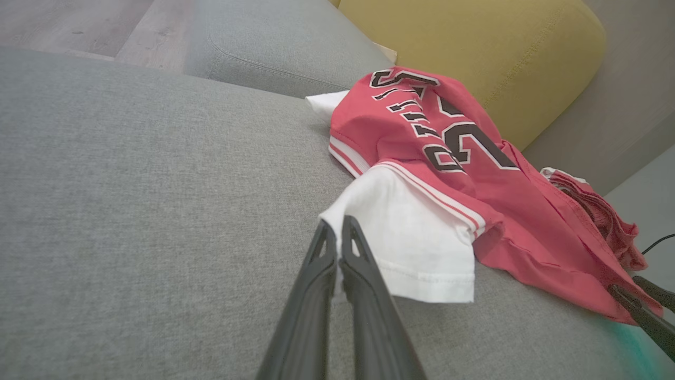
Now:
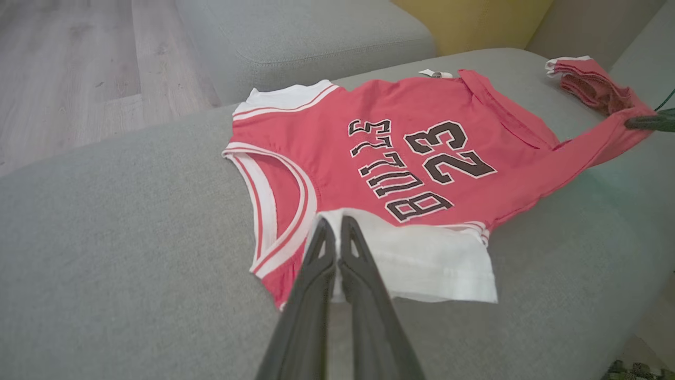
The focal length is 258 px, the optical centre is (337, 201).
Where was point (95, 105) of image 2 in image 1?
[56, 48]
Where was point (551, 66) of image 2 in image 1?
[547, 175]
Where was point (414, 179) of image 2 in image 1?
hidden
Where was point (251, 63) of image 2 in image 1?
[217, 51]
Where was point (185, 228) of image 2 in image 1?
out of view
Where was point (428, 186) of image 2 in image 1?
hidden
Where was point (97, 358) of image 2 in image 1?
out of view
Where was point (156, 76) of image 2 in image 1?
[142, 49]
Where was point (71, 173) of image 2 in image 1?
out of view
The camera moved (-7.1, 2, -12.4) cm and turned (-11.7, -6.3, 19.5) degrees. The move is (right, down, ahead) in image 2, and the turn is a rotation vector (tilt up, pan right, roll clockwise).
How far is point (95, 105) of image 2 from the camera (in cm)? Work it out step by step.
Match in image 1: (56, 48)
Lens distortion: too large to triangulate
Depth ≈ 90.9 cm
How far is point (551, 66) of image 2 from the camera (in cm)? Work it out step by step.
Match in image 1: (547, 175)
Lens distortion: too large to triangulate
Depth ≈ 44.9 cm
